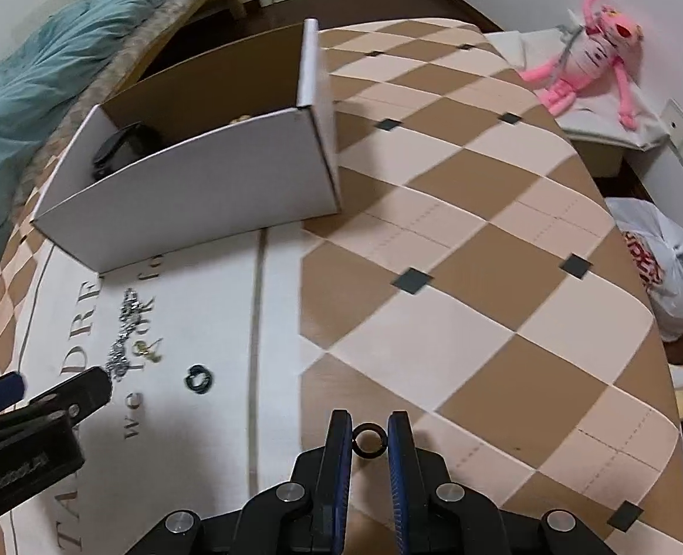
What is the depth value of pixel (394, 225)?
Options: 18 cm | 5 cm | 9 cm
18 cm
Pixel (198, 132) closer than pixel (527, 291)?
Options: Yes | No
No
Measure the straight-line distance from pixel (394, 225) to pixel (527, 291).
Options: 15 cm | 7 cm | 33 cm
7 cm
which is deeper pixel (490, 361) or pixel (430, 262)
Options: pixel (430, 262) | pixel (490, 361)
pixel (430, 262)
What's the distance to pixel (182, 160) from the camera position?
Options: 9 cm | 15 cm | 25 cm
15 cm
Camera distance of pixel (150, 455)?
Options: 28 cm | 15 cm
15 cm
